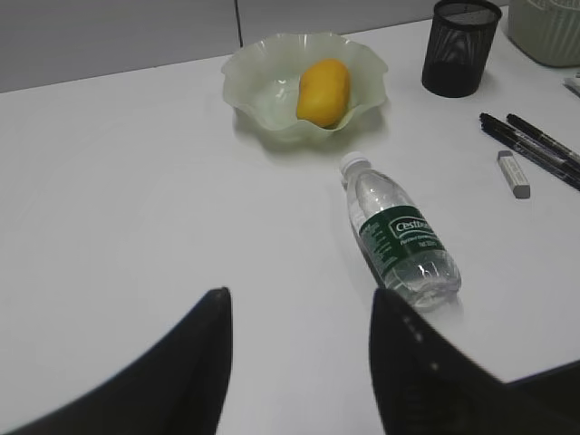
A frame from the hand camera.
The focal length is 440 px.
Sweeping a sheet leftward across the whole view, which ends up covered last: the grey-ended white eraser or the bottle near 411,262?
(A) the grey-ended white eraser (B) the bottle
B
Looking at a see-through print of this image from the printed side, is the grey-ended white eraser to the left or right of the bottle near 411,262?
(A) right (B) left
A
